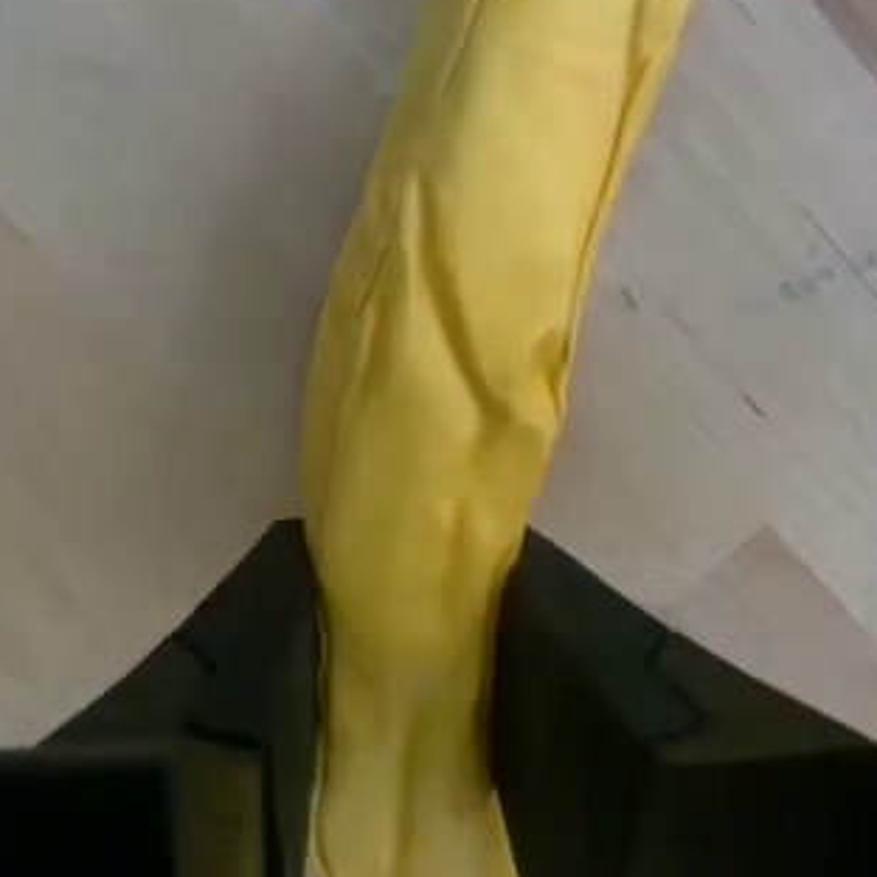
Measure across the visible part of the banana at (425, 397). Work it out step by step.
Real size ≈ 2.6 cm
Edges: (311, 375), (559, 423)
Size in pixels = √((559 - 311)² + (423 - 375)²) = 253 px
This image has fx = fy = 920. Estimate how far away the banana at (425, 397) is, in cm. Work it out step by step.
Distance = focal length × real size / size in pixels = 920 × 2.6 / 253 = 9.5 cm
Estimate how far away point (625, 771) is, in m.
0.062
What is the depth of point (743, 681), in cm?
6.7
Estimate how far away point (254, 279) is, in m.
0.116
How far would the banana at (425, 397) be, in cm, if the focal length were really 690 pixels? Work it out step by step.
Distance = focal length × real size / size in pixels = 690 × 2.6 / 253 = 7.1 cm
